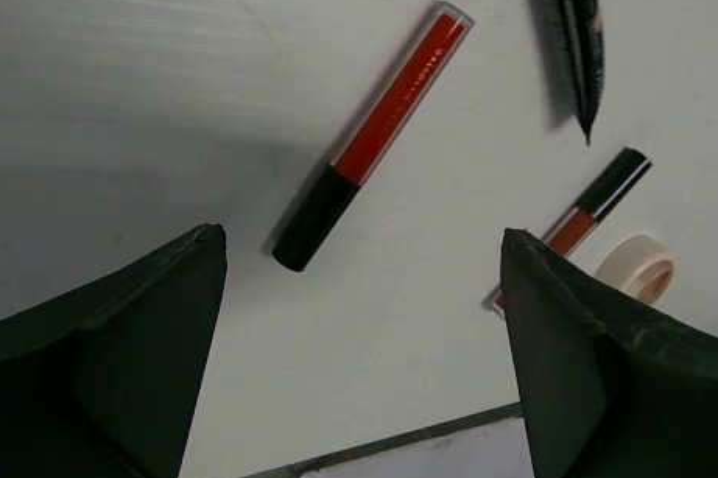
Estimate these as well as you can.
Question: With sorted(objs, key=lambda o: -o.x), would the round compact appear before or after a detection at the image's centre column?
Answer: before

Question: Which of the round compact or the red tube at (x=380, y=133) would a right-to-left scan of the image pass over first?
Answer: the round compact

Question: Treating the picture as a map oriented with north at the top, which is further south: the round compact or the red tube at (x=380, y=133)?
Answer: the round compact

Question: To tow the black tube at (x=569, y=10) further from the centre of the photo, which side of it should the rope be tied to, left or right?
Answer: right

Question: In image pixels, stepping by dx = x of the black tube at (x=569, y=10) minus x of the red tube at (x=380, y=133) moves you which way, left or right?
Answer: right

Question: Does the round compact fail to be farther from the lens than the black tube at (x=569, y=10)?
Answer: no

